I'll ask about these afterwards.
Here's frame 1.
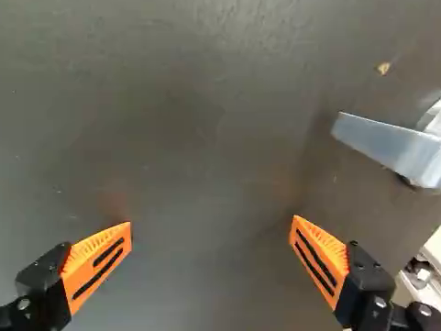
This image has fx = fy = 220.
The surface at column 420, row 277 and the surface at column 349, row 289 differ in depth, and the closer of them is the surface at column 349, row 289.
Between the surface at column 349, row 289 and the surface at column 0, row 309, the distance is 6.7 inches.
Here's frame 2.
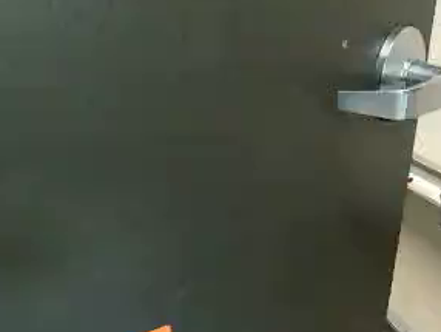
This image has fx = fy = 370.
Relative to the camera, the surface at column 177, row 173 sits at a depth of 9.3 inches.
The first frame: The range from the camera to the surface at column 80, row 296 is 4.6 inches.
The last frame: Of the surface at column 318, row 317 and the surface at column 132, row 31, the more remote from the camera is the surface at column 318, row 317.
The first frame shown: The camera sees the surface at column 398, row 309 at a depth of 4.3 inches.
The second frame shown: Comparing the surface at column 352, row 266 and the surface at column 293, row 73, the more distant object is the surface at column 352, row 266.
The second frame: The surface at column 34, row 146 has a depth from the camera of 7.4 inches.
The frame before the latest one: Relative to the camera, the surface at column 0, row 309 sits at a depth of 3.5 inches.
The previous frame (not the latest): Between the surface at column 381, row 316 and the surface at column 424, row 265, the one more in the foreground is the surface at column 381, row 316.
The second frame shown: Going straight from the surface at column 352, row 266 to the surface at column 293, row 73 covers 9.6 inches.
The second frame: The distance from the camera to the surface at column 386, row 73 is 13.5 inches.
